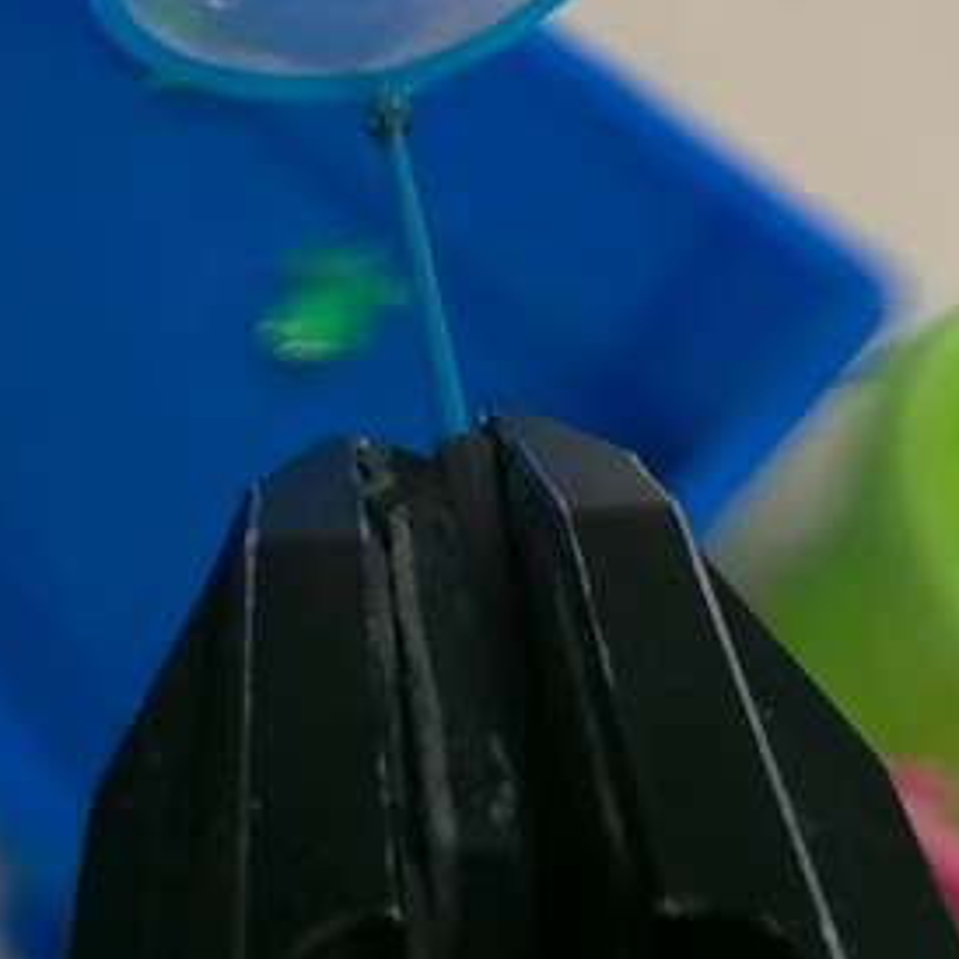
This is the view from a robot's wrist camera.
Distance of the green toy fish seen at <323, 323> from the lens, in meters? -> 0.295
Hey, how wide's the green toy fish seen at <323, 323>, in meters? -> 0.022
